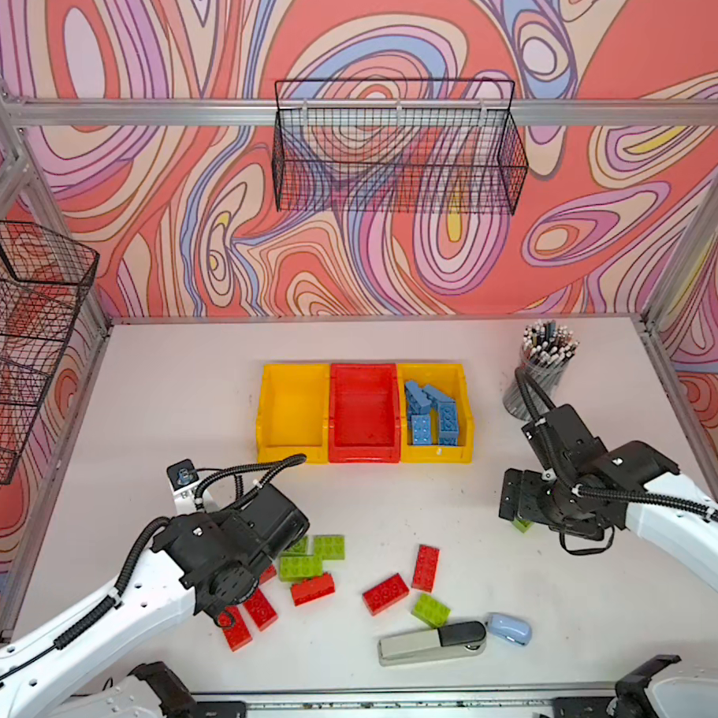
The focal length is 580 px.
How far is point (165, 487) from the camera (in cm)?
68.8
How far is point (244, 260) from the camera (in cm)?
117.9
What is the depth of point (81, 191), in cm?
104.7
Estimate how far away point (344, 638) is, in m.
0.822
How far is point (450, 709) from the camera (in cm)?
77.7
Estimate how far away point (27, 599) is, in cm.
86.6
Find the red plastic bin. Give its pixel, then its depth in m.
(365, 399), 1.121 m
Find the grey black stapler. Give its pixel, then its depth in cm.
(455, 638), 77.7 cm
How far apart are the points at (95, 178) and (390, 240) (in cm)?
55.3
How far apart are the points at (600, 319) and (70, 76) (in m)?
1.112
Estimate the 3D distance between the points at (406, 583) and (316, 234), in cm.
66.5
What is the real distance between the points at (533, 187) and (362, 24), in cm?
41.3
